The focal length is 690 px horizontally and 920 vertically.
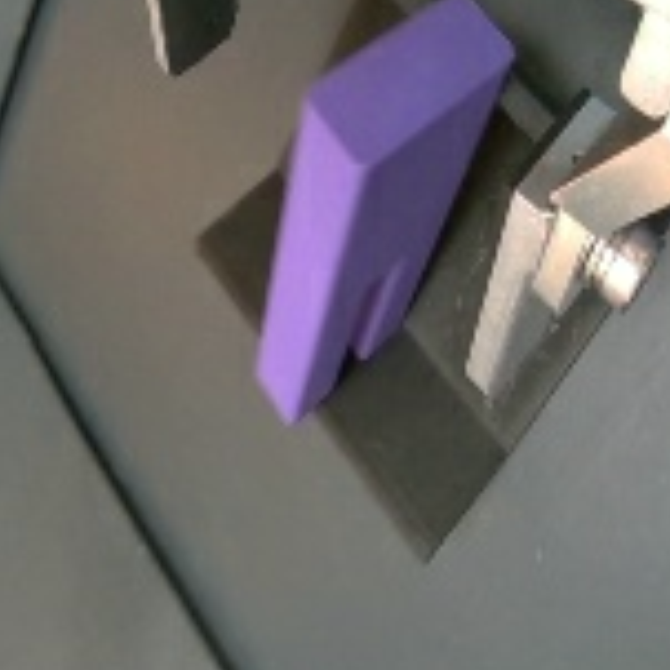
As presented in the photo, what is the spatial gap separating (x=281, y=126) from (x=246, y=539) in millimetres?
135

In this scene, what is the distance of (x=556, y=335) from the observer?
226 mm

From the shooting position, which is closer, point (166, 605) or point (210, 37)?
point (210, 37)

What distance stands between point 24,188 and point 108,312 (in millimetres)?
78

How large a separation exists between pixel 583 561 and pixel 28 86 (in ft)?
1.01

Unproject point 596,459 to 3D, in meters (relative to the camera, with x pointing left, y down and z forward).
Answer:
(-0.085, 0.030, 0.230)

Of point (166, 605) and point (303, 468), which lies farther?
point (166, 605)

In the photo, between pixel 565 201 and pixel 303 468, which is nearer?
pixel 565 201

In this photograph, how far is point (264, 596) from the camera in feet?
1.00

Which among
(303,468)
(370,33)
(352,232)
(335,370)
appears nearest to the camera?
(352,232)

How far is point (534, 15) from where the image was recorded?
22.6cm

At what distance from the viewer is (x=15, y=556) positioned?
0.32 meters

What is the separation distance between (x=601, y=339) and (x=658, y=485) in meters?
0.04

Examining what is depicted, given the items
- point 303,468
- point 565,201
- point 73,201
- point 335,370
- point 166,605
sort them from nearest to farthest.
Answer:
1. point 565,201
2. point 335,370
3. point 303,468
4. point 166,605
5. point 73,201

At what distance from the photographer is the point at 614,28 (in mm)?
215

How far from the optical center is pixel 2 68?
13.55 inches

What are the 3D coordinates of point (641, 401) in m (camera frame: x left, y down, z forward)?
(-0.096, 0.016, 0.222)

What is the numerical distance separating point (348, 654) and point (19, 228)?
9.36 inches

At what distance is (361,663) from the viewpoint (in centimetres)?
28.2

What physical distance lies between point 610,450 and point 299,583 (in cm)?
13.3

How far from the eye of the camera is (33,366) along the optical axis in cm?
35.2

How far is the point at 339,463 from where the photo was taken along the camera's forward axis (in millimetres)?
278

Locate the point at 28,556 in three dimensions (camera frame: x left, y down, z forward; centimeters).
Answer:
(14.5, 7.9, 32.0)
